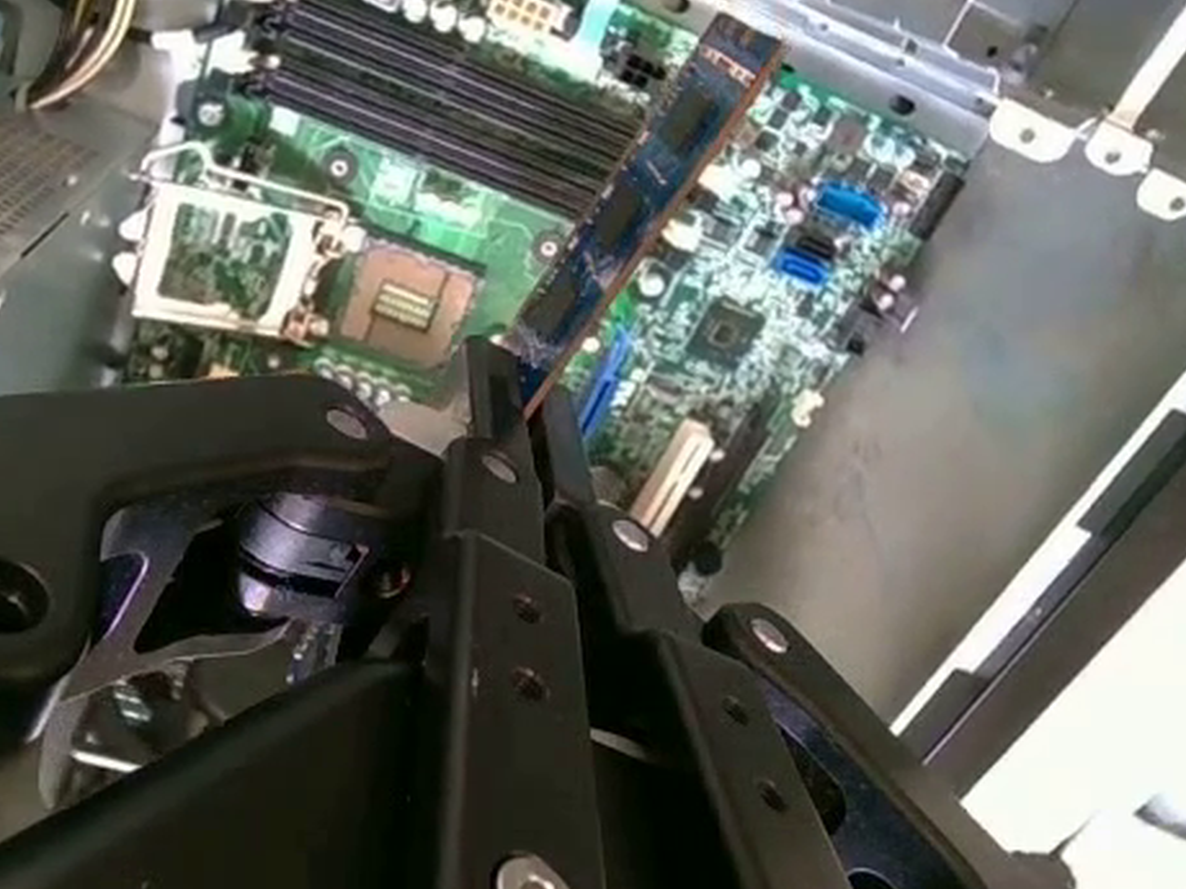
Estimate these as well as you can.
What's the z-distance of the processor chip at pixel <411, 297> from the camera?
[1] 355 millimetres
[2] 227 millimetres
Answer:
1
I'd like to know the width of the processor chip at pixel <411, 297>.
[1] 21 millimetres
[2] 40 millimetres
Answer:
2
